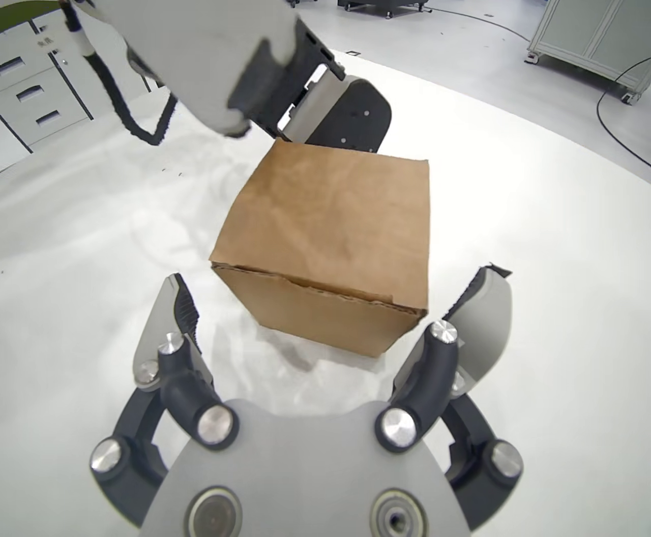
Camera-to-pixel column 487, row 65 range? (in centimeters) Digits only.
187.9

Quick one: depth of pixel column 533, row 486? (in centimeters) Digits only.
11.6

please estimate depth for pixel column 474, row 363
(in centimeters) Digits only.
7.4

